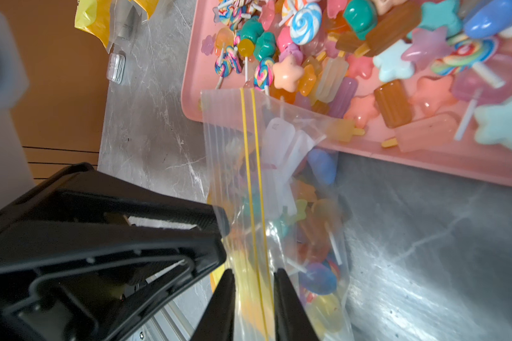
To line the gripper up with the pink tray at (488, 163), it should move 116 mm to the right and 39 mm up.
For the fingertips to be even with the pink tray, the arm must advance 32 mm.
